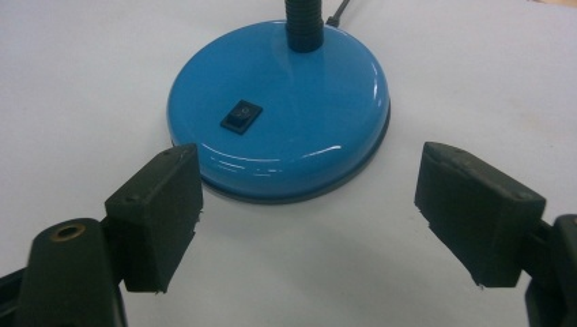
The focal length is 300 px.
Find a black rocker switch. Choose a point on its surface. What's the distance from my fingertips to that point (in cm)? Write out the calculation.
Where the fingertips would meet: at (311, 180), depth: about 11.2 cm
Black rocker switch: at (241, 115), depth: about 16.7 cm
Ahead = object depth - fingertip depth = 16.7 - 11.2 = 5.5 cm
Right of the fingertips: about -3.5 cm
Down from the fingertips: about -3.4 cm
Distance = sqrt(ahead^2 + right^2 + down^2) = sqrt(5.5^2 + (-3.5)^2 + (-3.4)^2) = 7.4 cm
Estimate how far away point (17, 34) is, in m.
0.286
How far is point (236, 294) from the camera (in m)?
0.141
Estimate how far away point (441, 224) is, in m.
0.089
